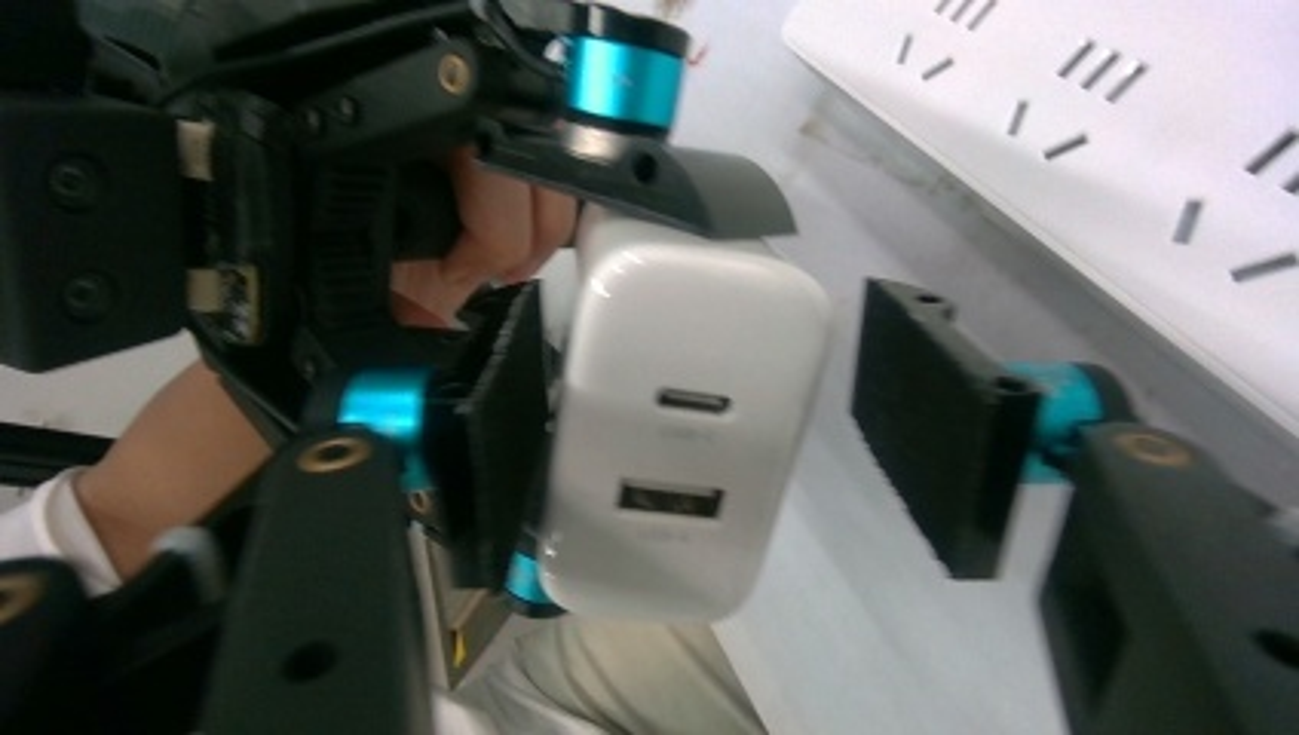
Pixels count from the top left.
Which direction word would guide someone correctly about where the power strip is relative to the white charger, left or right?
Right.
Does the power strip fail to be farther from the lens than the white charger?
No.
Turn the image upside down: which of the power strip or the white charger would now appear higher?
The white charger.
Is this statement false or true: the white charger is not to the left of the power strip?
False.
With image rows numbered from the top starting at zero, is the row number of the power strip smaller than that of the white charger?
Yes.
